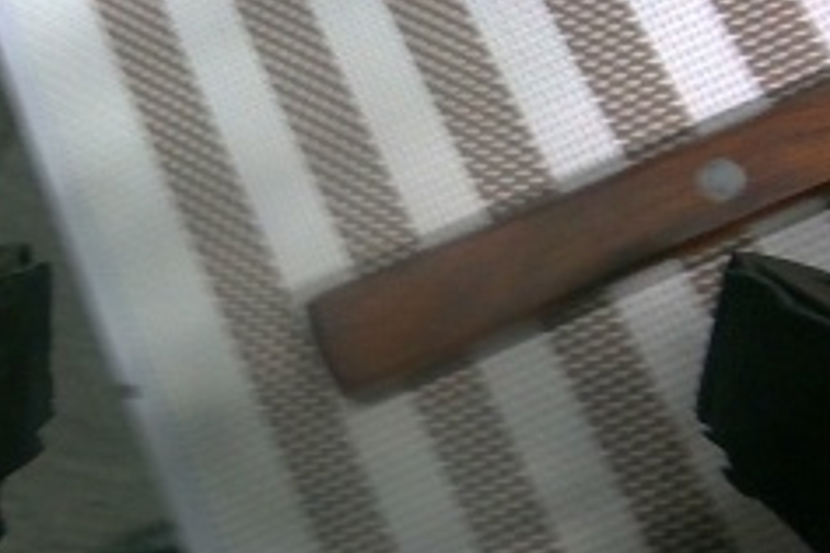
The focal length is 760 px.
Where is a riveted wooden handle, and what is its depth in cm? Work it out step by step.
Pixel: (660, 197)
Opposite edges: (668, 151), (704, 234)
Size in pixels = sqrt((704 - 668)**2 + (234 - 151)**2) = 90 px
True size ~ 1.3 cm
Depth = focal length * true size / size in pixels = 760 * 1.3 / 90 = 11.0 cm
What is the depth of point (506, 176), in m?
0.120
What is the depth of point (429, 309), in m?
0.110
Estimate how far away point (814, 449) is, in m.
0.075
